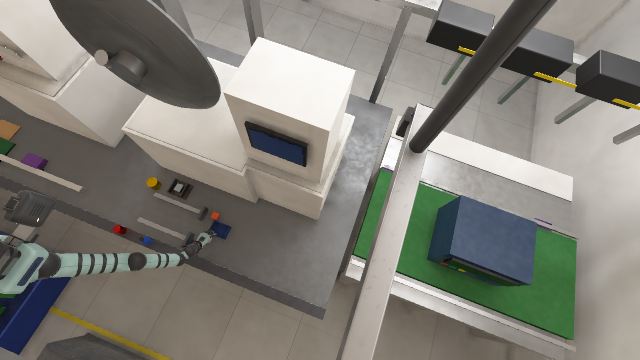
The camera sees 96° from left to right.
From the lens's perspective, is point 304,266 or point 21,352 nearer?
point 304,266

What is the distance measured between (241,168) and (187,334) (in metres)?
1.807

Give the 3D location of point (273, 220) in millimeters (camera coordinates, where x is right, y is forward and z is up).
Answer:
(-346, 2148, -301)

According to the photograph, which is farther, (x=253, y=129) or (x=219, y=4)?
(x=219, y=4)

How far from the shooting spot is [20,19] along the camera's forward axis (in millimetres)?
1467

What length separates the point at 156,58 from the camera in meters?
1.119

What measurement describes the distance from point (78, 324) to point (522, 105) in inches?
210.22

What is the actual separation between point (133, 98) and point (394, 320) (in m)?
2.942

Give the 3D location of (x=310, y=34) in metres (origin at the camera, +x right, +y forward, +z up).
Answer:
(-0.129, 3.908, 1.970)

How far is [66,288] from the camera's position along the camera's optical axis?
2.602 metres

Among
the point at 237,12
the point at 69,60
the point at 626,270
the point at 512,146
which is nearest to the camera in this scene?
the point at 69,60

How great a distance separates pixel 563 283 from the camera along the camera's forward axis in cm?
204.2

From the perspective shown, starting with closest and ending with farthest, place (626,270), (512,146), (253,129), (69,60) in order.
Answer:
1. (253,129)
2. (69,60)
3. (626,270)
4. (512,146)

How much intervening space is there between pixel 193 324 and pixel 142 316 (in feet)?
1.499

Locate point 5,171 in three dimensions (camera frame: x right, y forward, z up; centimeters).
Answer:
(-233.5, 214.3, 6.3)

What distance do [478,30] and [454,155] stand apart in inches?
49.43

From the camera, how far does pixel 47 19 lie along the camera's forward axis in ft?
5.181

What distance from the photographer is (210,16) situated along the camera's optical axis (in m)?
3.902

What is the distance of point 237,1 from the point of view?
4037 millimetres

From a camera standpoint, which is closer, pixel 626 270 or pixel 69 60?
pixel 69 60

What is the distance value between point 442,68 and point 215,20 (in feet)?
10.203

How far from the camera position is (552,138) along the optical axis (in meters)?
3.180

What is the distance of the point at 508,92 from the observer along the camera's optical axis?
1790mm
